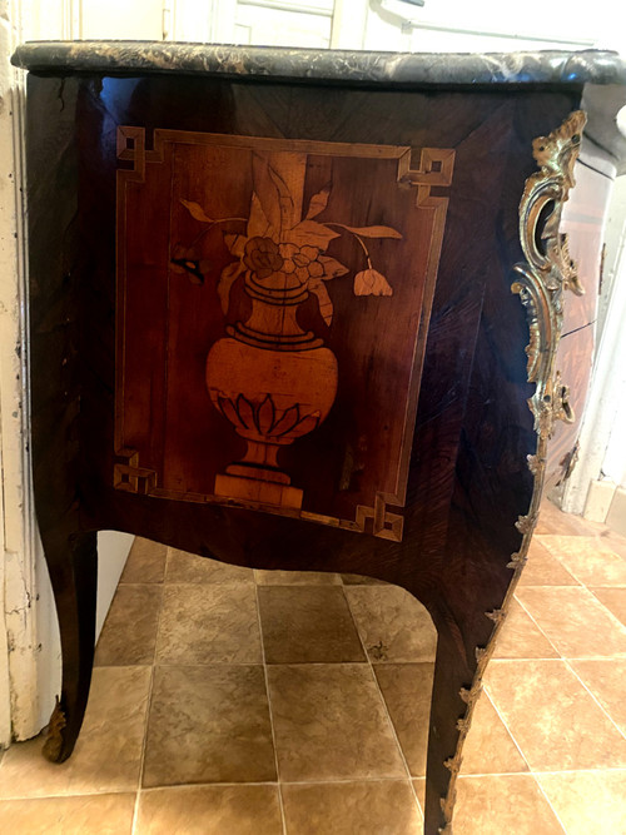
- What is the distance between the ceramic floor tile at pixel (x=331, y=724) and the curved wooden leg at pixel (x=74, y=632), measured point to point (cm)?
- 38.9 cm
- which is nearer, the ceramic floor tile at pixel (x=331, y=724) or the curved wooden leg at pixel (x=74, y=632)
- The curved wooden leg
- Longest side of the curved wooden leg at pixel (x=74, y=632) — how long (cm)?
- 27.1 cm
